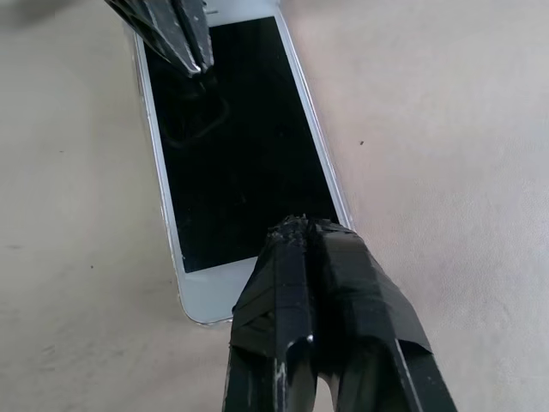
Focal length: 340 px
**Question:** Looking at this photo, what's the depth of the point at (76, 351)?
**Answer:** 0.109 meters.

**Question:** In terms of depth, which comes first from the camera: the point at (489, 43) or the point at (80, 355)?
**Answer:** The point at (80, 355).

**Question:** what depth is the point at (387, 130) at
**Answer:** 0.136 meters.

**Question:** For this image, is the point at (457, 51) less than 0.061 meters away from the camera?
**Answer:** No.

**Question:** How far into the scene is the point at (376, 78), counting from the camera?
**Answer:** 0.143 meters.

